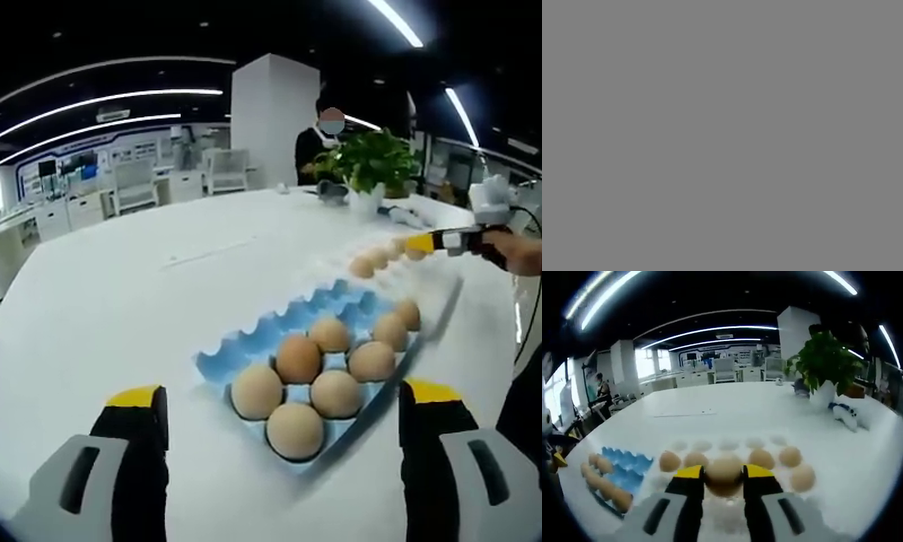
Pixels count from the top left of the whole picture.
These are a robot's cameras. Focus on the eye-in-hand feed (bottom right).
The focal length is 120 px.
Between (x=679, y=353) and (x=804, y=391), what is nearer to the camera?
(x=804, y=391)

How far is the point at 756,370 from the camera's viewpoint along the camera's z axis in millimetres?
2442

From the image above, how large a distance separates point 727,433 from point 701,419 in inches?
5.20

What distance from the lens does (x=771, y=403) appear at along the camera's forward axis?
0.496 meters

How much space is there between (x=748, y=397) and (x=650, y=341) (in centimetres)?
582.4

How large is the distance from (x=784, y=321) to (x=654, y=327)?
4.157 meters

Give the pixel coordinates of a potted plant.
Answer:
(827,361)

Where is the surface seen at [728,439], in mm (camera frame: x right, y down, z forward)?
(8, 61, 243)

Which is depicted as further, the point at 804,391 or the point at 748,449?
the point at 804,391

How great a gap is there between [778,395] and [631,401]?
249.2 centimetres

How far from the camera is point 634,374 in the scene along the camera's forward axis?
130.81 inches

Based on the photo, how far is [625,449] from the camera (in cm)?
25.6

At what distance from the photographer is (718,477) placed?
0.092 meters

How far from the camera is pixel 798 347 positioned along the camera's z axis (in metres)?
2.149

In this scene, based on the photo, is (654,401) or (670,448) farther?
(654,401)

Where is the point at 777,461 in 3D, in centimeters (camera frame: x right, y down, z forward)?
(8.5, 8.1, 16.3)

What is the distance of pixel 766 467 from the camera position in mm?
156

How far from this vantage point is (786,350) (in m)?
2.682
